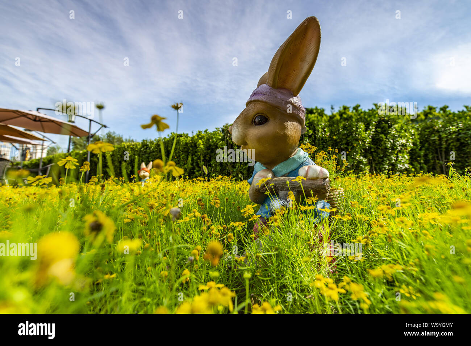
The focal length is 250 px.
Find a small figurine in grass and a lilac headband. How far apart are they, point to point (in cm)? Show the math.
Small figurine in grass: at (282, 126), depth: about 52.5 cm
Lilac headband: at (279, 100), depth: about 52.9 cm
Gap in the image plane: about 5.4 cm
Depth gap = 52.9 - 52.5 = 0.4 cm
Total distance = sqrt(gap in the image plane^2 + depth gap^2) = sqrt(5.4^2 + 0.4^2) = 5.4 cm
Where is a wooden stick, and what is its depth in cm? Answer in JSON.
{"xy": [297, 188], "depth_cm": 50.1}
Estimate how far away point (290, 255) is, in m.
0.410
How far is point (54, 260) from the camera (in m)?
0.235
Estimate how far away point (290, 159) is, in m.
0.548
